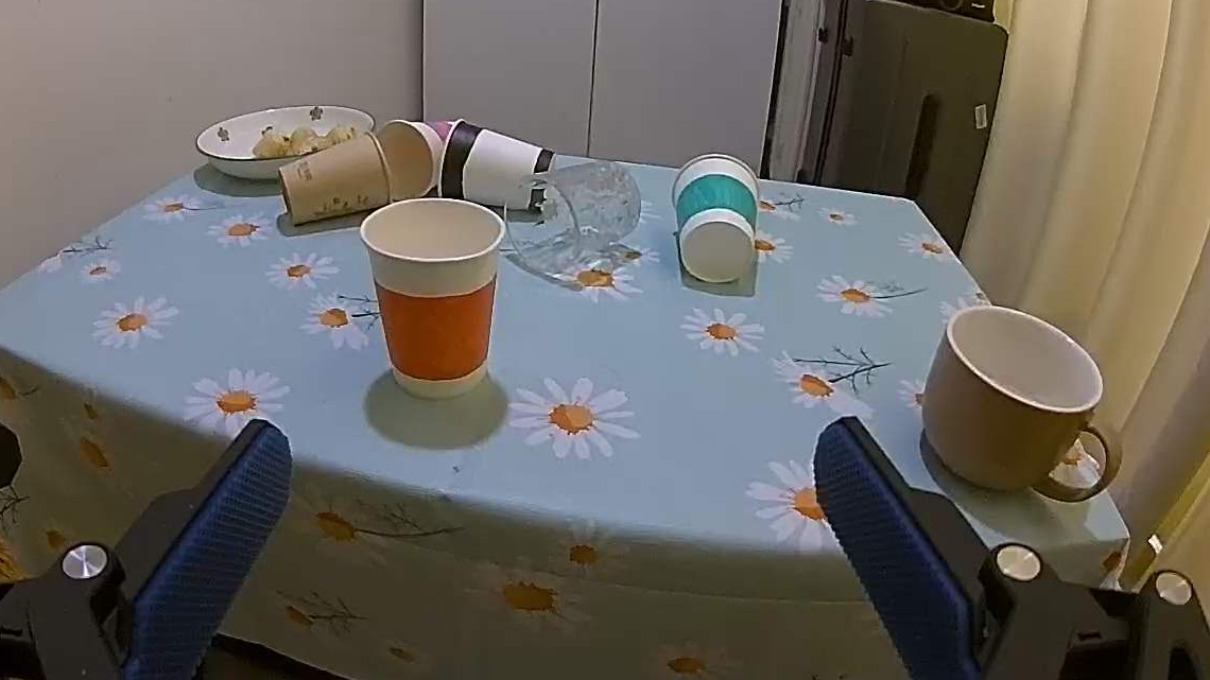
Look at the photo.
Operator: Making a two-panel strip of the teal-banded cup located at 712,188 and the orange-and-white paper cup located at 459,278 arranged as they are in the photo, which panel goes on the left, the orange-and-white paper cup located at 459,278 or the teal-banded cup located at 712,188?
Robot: the orange-and-white paper cup
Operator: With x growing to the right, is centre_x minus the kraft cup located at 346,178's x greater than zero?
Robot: yes
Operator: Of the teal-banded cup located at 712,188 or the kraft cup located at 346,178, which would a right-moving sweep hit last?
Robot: the teal-banded cup
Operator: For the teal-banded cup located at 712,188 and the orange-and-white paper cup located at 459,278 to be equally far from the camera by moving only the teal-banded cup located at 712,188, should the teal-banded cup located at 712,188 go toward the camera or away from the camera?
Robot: toward the camera
